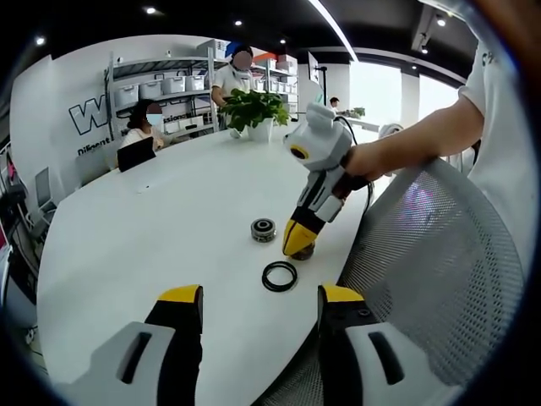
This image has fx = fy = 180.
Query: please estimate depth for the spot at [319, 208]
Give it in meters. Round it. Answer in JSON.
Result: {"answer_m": 0.20}
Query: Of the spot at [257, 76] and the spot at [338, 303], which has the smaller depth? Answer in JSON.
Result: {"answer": "spot at [338, 303]"}
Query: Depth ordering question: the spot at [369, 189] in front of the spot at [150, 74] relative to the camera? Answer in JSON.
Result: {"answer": true}
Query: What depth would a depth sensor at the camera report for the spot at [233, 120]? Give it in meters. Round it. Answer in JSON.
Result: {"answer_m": 0.86}
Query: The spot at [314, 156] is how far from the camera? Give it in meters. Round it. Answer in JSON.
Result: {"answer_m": 0.21}
